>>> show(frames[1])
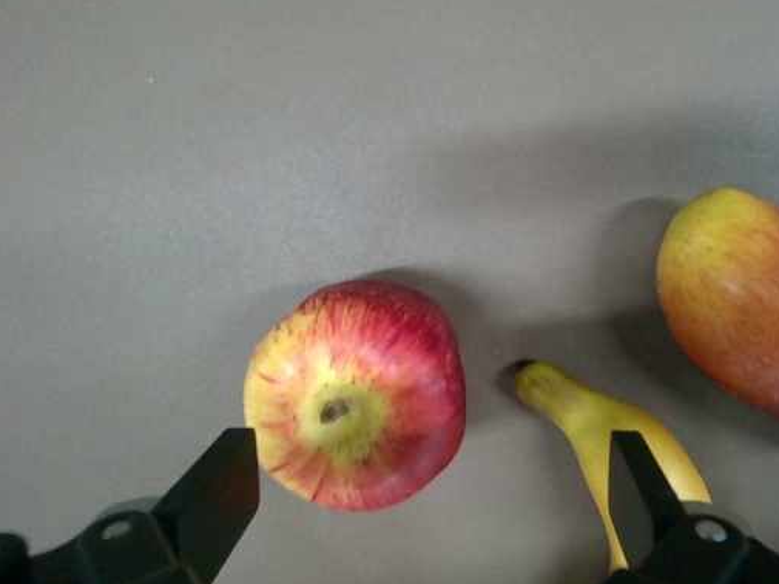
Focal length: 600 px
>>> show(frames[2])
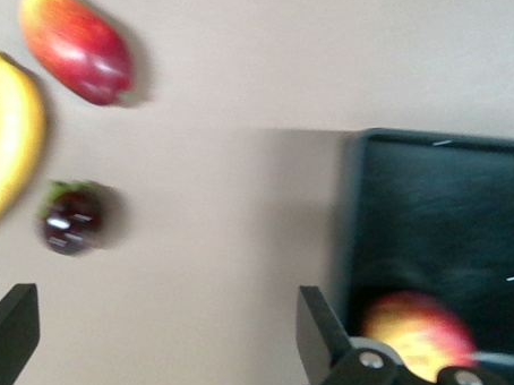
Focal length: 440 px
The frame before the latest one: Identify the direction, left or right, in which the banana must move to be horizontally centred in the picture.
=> left
